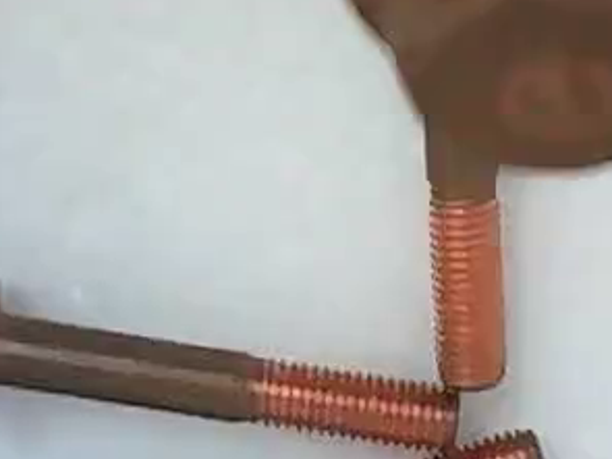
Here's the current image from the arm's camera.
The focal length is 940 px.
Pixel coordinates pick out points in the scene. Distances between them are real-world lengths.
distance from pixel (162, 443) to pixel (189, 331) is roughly 0.031 metres
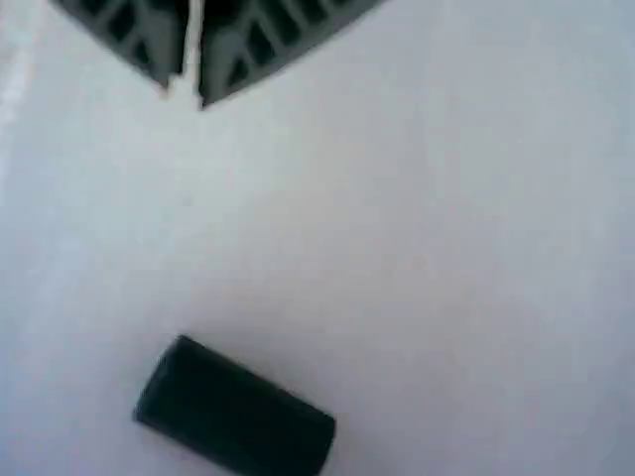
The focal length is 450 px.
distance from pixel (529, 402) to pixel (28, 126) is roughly 0.287 metres
